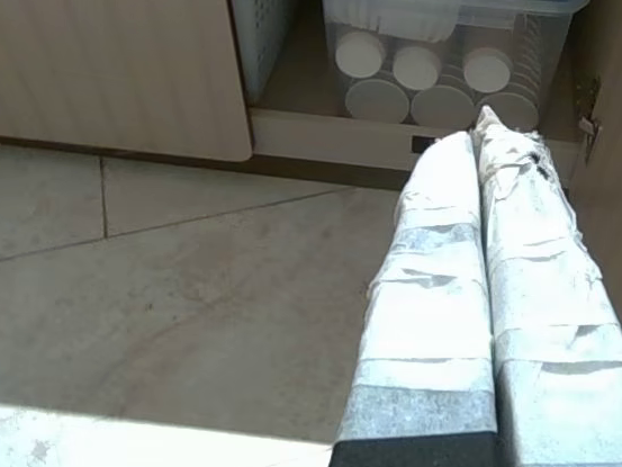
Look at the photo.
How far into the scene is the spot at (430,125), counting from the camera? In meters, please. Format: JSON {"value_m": 0.89}
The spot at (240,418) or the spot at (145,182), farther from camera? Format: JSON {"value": "spot at (145,182)"}
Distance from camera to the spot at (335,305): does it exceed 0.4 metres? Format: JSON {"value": true}
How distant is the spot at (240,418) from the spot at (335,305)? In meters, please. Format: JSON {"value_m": 0.17}
